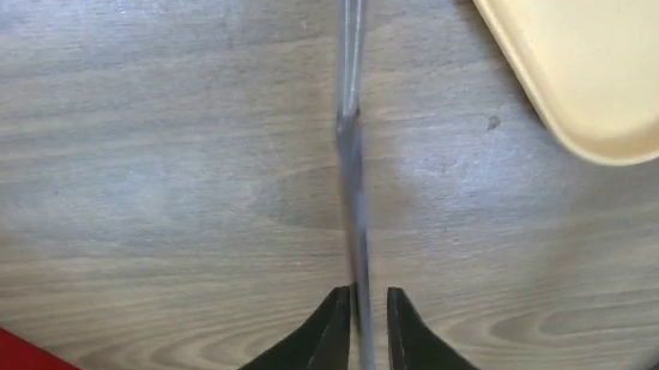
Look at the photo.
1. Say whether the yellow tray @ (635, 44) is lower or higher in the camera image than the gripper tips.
higher
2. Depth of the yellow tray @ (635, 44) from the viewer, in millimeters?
about 157 mm
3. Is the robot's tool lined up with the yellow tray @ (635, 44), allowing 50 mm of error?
no
